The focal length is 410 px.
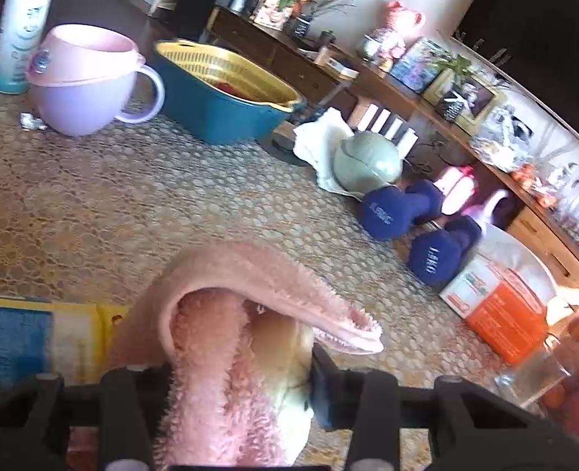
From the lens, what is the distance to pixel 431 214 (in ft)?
1.84

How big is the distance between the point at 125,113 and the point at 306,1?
7.297 feet

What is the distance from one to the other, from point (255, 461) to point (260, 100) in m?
0.52

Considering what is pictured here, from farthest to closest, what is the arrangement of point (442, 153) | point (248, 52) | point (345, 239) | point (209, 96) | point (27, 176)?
point (248, 52), point (442, 153), point (345, 239), point (209, 96), point (27, 176)

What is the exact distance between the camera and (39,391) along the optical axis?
0.231 feet

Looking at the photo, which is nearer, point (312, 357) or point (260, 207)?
point (312, 357)

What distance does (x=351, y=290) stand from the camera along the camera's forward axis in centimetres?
38.9

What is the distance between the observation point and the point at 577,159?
1.49 m

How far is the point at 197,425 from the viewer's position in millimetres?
89

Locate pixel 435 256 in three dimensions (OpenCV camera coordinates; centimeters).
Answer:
(16.6, 2.3, 45.1)

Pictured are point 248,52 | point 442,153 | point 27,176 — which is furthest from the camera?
point 248,52

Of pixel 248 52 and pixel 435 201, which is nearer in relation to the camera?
pixel 435 201

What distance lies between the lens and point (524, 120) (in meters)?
1.62

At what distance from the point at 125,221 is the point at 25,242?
8.6 cm

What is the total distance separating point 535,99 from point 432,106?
49.8 centimetres

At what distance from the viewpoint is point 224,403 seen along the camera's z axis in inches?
3.78

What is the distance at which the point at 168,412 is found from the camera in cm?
9.0

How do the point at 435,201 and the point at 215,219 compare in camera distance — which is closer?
the point at 215,219

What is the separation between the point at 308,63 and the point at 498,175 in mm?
1037

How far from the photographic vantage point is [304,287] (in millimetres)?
127

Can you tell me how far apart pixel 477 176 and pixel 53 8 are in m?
2.66

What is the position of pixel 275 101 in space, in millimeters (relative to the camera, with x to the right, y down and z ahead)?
(-17, -179, 536)

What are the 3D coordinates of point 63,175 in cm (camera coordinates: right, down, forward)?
(-19.3, -5.3, 31.6)
